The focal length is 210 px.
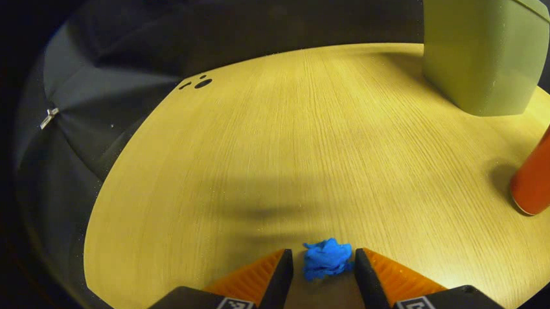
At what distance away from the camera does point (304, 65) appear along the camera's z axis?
0.428 metres

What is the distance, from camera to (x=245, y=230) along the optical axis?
17.8cm

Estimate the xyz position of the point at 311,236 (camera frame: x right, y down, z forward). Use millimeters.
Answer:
(27, 77, 157)

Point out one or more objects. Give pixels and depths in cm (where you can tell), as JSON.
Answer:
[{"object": "green bin", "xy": [483, 38]}, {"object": "wooden tabletop", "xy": [305, 142], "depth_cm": 24.2}]

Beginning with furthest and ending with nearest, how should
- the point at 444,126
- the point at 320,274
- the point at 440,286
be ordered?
the point at 444,126 → the point at 320,274 → the point at 440,286

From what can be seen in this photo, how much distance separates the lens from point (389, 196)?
161mm

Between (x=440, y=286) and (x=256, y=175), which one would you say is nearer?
(x=440, y=286)

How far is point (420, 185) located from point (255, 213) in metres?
0.160

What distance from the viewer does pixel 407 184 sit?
0.162 metres

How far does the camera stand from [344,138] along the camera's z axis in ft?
0.752

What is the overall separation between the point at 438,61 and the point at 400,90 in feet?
0.329

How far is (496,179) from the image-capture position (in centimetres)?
12.2

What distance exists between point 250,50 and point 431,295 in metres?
0.631

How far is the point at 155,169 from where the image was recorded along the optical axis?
28.8 cm

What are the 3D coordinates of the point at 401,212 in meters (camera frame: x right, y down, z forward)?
(0.106, 0.057, 0.145)

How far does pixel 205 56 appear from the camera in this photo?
20.52 inches

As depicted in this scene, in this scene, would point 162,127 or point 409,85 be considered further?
point 162,127

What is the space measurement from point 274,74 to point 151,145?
0.985 feet
